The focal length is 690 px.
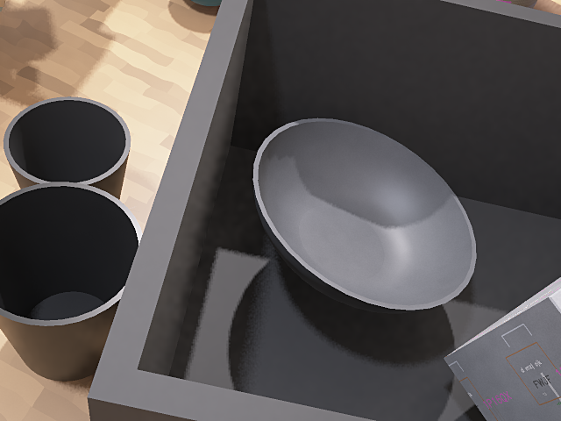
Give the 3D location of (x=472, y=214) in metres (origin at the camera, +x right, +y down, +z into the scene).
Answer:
(0.151, 0.003, 0.548)

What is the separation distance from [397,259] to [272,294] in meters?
0.09

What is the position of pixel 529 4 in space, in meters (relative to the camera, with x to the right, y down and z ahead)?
(0.195, -0.161, 0.547)

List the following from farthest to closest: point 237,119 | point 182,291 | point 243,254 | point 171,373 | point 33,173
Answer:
1. point 237,119
2. point 243,254
3. point 33,173
4. point 171,373
5. point 182,291

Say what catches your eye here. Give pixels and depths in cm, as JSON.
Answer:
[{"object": "cup", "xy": [53, 273], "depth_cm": 43.0}, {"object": "bowl", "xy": [362, 217], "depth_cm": 47.6}]

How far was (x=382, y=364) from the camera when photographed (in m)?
0.45

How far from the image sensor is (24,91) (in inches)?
21.73

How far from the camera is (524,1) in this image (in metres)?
0.54

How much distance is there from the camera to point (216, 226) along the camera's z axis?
0.50 m

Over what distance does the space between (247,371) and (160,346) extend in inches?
4.82

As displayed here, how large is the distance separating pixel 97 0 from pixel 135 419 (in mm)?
484

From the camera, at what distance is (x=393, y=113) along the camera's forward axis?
1.637ft

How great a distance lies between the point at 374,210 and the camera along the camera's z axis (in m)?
0.48

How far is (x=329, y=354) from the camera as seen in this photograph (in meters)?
0.45

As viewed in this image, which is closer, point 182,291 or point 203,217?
point 182,291

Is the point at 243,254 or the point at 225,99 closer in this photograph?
the point at 225,99

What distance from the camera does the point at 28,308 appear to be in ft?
1.41

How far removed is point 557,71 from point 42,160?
34.3 centimetres
